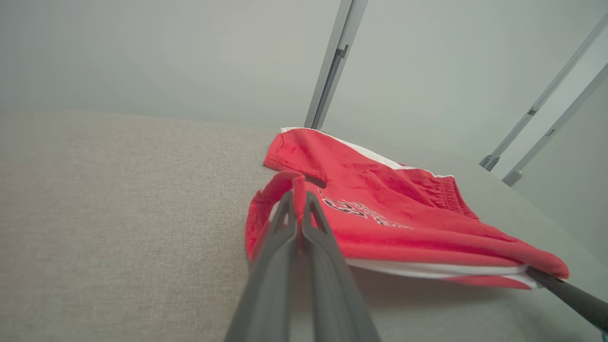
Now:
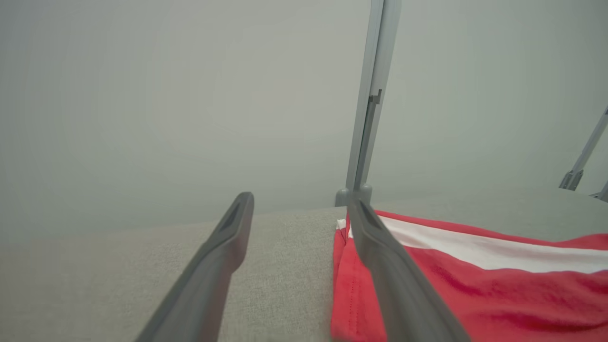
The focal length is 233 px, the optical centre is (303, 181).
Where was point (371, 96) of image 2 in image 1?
[338, 49]
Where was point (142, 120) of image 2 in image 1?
[128, 25]
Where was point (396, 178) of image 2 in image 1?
[348, 129]
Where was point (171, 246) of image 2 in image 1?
[159, 124]
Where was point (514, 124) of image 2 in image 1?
[451, 104]
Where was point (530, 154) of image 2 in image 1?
[460, 132]
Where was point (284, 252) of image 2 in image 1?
[242, 141]
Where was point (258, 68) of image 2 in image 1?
out of view
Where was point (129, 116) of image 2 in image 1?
[117, 17]
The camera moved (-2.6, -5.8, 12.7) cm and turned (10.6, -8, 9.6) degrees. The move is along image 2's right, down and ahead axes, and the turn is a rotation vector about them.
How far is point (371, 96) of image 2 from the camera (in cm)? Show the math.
In image 1: (338, 49)
Lens distortion: small
Without the rotation = (338, 49) rotated by (-10.6, 8, -9.6) degrees = (350, 92)
Disparity in x = 350 - 371 = -21 px
Pixels from centre = 350 - 303 = 47 px
Depth = (focal length · move right - pixels from centre · move ahead) / disparity = (233 · (-2.6) - 47 · 12.7) / (-21) = (-605.8 - 596.9) / (-21) = -1202.7 / (-21) = 57.3 cm
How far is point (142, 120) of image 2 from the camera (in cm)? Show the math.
In image 1: (128, 25)
Lens distortion: too large to triangulate
Depth by eye ≈ 44.8 cm
